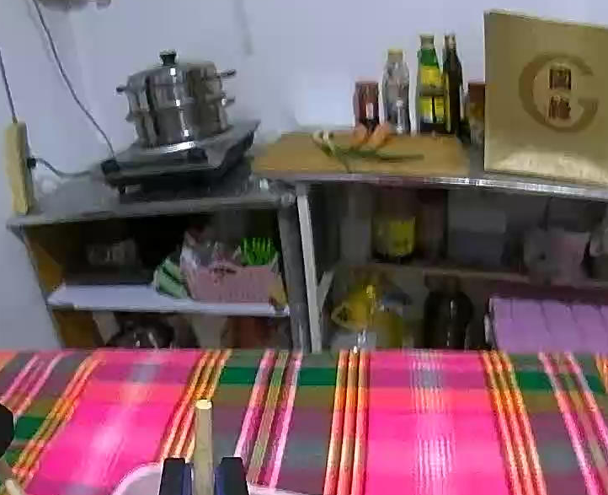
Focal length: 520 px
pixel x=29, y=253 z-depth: 124 cm
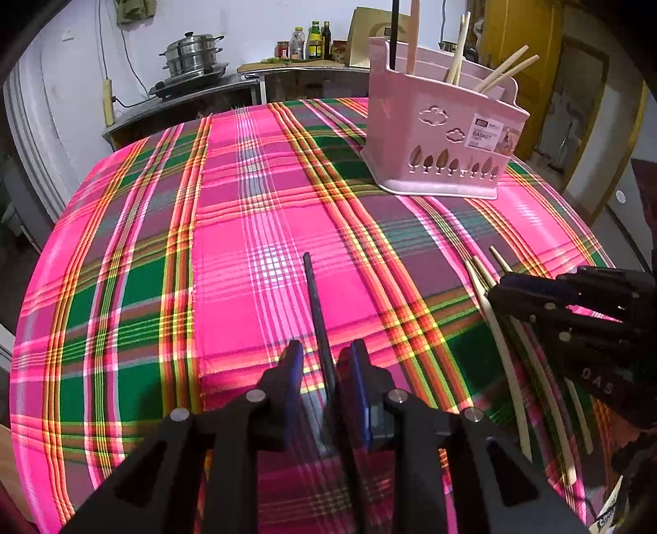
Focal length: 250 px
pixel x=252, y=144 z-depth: 27 cm
